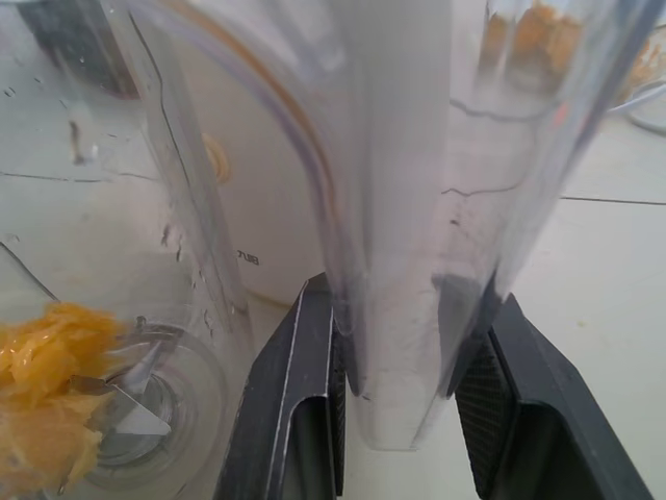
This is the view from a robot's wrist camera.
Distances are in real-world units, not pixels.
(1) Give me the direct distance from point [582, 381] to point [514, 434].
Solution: 1.3 centimeters
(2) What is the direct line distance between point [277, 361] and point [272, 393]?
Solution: 0.5 centimeters
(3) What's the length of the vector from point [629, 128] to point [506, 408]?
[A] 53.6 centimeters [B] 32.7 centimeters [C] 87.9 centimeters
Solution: B
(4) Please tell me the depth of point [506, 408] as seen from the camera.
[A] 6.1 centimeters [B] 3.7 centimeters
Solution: A
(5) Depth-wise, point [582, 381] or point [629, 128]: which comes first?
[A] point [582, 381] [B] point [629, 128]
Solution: A
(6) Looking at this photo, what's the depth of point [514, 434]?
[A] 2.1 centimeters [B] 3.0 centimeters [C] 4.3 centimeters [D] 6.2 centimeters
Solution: D
